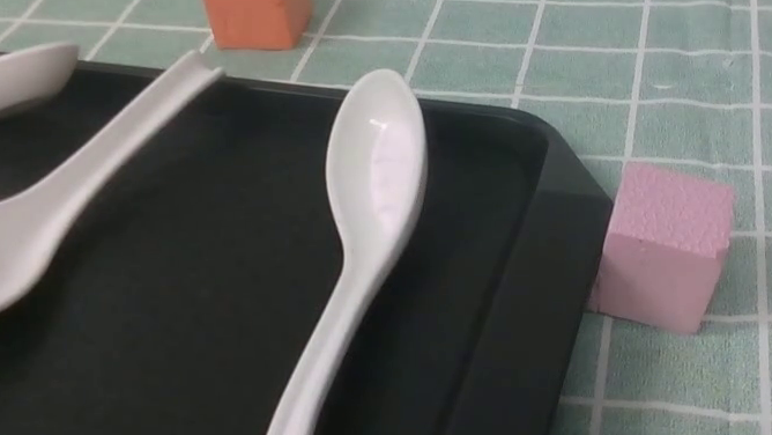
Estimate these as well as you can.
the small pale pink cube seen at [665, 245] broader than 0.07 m no
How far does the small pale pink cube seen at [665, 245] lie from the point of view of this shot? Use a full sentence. The distance from the camera to the small pale pink cube seen at [665, 245] is 289 mm.
